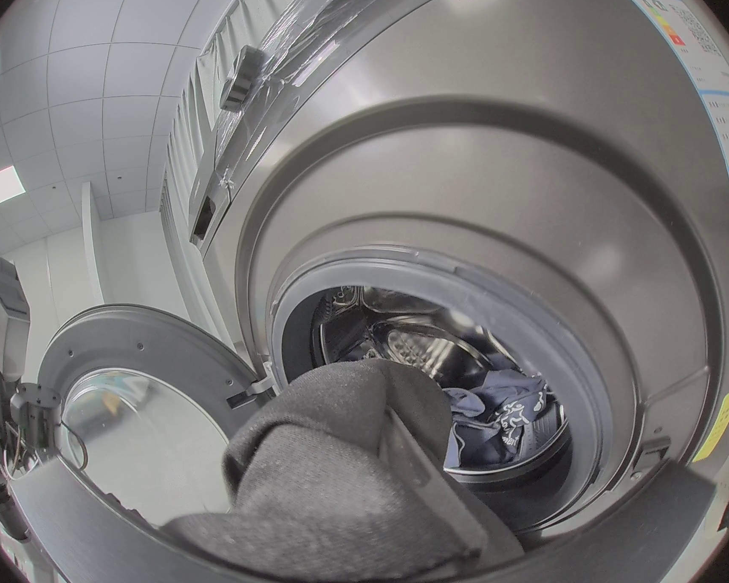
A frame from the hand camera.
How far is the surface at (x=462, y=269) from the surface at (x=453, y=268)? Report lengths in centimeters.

0.4 cm

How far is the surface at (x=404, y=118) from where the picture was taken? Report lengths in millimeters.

85 mm

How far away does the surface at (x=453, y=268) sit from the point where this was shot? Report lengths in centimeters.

9.9 cm

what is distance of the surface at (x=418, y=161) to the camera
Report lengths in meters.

0.093 m

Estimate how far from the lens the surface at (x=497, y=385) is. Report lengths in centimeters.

34.1 cm

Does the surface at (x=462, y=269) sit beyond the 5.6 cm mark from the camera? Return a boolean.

true

